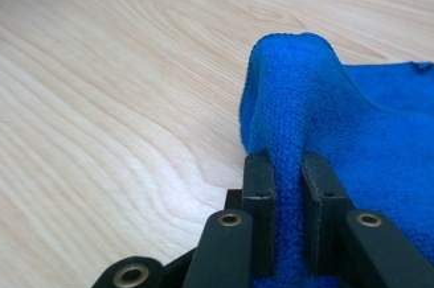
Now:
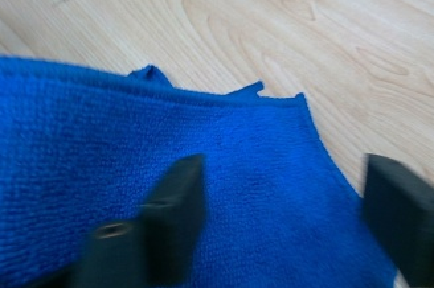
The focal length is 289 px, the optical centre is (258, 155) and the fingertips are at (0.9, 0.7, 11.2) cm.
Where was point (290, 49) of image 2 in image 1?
[198, 9]
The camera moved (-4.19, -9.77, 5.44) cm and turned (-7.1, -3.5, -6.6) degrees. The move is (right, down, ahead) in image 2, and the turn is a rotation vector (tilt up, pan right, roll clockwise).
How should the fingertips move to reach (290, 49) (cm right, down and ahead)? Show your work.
Match in image 1: (198, 9)
Lens distortion: small
Corrected for the turn = (198, 9) rotated by (7.1, 3.5, 6.6) degrees = (233, -43)
Shift in y = -43 - 49 = -92 px
Pixels from centre = -43 - 155 = -198 px
Depth = (focal length · move down - pixels from centre · move ahead) / shift = (289 · (-9.77) - (-198) · 5.44) / (-92) = (-2823.53 - (-1077.12)) / (-92) = -1746.41 / (-92) = 19.0 cm
Right of the camera = (x - centre x) · depth / focal length = (290 - 258) · 19.0 / 289 = 2.1 cm
Down from the camera = (y - centre y) · depth / focal length = (49 - 155) · 19.0 / 289 = -7.0 cm
Offset = (right, down, depth) - fingertips = (2.1, -7.0, 19.0) - (0.9, 0.7, 11.2) = (1.2, -7.7, 7.8) cm
Would closing now pinch that exact spot? no
